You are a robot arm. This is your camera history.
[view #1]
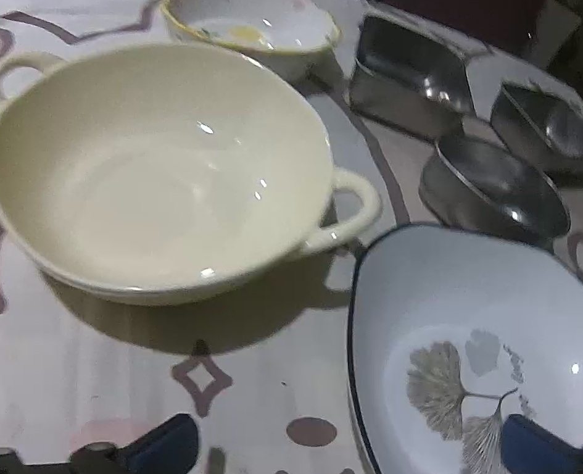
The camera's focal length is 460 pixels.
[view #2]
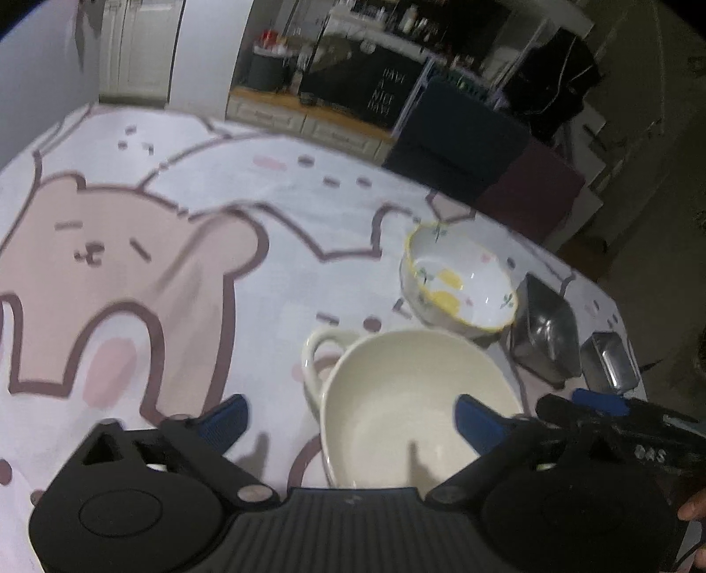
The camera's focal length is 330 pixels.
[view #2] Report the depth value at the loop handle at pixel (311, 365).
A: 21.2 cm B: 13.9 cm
A
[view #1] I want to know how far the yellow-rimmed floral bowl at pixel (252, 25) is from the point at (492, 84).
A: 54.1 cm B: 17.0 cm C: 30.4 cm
C
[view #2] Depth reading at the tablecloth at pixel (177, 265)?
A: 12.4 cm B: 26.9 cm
B
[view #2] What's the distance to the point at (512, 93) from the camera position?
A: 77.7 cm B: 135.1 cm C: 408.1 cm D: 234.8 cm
B
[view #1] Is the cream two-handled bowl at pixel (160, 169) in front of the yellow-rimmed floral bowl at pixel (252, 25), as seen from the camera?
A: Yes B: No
A
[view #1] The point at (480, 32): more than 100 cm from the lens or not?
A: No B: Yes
B
